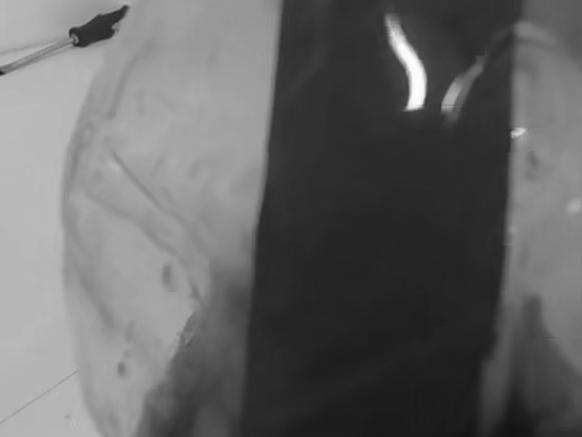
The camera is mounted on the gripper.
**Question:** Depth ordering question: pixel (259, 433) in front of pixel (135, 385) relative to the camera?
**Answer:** Yes

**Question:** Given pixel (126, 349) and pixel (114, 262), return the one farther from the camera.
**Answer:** Looks like pixel (114, 262).

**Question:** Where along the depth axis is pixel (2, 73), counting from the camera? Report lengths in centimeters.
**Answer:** Pixel (2, 73) sits about 53.5 centimeters away.

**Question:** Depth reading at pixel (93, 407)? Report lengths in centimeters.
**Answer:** Estimated at 21.5 centimeters.

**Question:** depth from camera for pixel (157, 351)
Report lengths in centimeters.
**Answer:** 19.8 centimeters, roughly.

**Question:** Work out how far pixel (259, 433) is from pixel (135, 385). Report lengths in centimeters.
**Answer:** They're about 7.9 centimeters apart.

